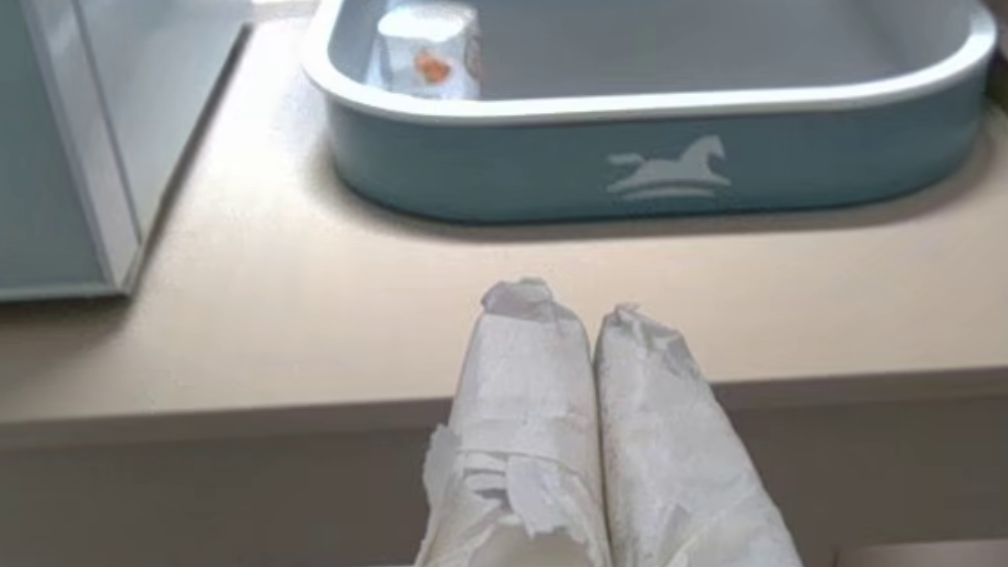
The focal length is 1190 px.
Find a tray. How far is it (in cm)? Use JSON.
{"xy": [735, 51], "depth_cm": 70.1}
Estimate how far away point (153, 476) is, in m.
0.488
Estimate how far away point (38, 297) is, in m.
0.511
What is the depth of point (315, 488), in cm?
49.3
